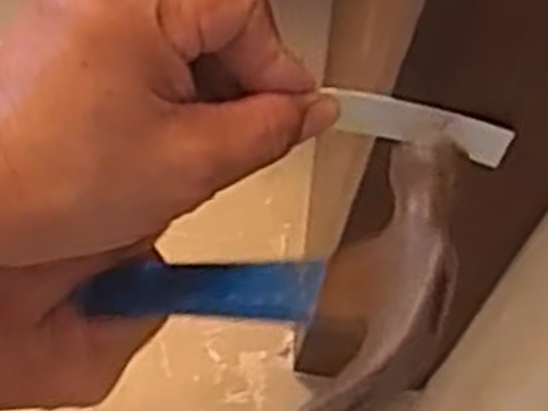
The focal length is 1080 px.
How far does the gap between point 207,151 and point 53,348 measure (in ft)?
0.318

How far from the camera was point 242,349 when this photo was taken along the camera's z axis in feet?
2.019

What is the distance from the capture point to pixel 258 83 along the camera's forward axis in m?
0.354

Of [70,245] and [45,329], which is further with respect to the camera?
[45,329]

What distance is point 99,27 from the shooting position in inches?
12.31

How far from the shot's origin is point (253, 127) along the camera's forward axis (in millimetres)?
346

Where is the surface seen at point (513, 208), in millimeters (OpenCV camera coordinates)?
(90, 1, 415)

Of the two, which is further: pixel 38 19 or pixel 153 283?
pixel 153 283

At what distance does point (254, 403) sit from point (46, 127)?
31.9cm

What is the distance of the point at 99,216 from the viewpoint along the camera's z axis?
1.062 feet

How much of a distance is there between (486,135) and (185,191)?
0.110 meters

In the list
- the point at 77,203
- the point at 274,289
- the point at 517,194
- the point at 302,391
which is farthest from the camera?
the point at 302,391

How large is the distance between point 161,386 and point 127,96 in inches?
12.42

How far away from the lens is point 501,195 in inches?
15.96

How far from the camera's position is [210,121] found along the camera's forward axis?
338mm

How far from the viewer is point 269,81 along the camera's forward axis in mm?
354

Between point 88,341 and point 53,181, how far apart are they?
8.5 centimetres

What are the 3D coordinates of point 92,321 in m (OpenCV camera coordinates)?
(-0.066, 0.042, 0.390)

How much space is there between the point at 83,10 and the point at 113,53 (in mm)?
15

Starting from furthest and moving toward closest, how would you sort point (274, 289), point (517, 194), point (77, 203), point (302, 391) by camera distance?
point (302, 391) → point (517, 194) → point (274, 289) → point (77, 203)

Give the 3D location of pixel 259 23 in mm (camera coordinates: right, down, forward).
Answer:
(-5, -57, 341)

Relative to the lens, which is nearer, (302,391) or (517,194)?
(517,194)

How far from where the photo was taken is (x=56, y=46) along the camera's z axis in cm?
31.7
